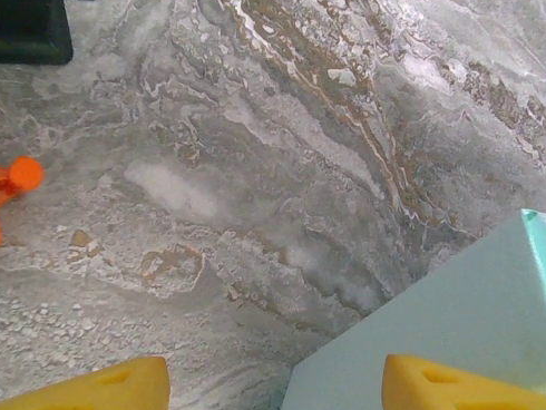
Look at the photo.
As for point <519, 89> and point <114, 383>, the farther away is point <519, 89>.
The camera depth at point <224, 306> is 15.2 cm.
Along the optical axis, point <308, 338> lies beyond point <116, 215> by 3.7 cm.
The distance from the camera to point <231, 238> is 15.7 cm.
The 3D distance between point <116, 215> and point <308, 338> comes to 8.7 cm.
